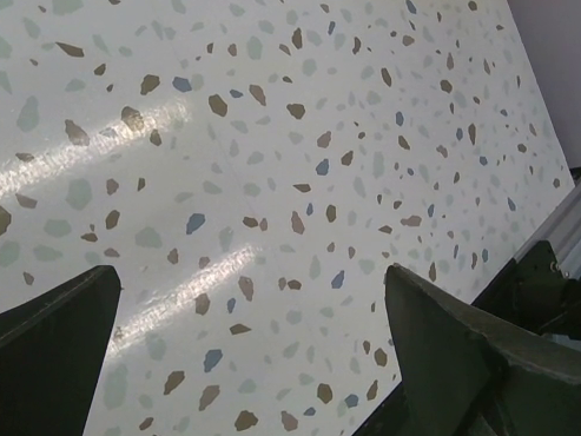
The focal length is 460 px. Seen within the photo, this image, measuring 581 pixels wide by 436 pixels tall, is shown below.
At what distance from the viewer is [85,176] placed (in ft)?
0.992

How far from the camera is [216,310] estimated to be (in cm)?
35.0

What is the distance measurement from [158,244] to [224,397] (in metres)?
0.126

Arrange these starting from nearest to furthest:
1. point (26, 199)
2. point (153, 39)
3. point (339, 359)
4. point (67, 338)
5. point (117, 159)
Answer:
point (67, 338)
point (26, 199)
point (117, 159)
point (153, 39)
point (339, 359)

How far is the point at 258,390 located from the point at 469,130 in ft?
1.268

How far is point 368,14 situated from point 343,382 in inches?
14.25

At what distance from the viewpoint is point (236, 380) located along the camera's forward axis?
354mm

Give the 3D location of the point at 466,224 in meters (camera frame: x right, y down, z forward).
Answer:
(0.200, 0.007, 0.530)

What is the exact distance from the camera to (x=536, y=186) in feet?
2.048

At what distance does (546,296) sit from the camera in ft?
1.673

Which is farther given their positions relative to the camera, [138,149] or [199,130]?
[199,130]

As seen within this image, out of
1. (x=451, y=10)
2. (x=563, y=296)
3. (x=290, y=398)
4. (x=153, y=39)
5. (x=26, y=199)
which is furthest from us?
(x=451, y=10)

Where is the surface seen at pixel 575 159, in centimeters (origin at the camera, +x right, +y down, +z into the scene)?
(44.1, -9.1, 71.6)

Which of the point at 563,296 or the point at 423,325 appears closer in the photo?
the point at 423,325

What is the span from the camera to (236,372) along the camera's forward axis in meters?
0.355

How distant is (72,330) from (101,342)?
0.85 inches

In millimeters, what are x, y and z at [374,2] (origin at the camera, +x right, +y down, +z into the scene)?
(88, -227, 475)

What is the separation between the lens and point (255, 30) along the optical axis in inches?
15.29

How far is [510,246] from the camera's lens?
0.577 metres

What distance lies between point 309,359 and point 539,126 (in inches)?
19.00

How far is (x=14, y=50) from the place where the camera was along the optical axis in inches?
11.13

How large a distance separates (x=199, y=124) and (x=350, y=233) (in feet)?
0.567

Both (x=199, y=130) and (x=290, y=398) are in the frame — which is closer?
(x=199, y=130)
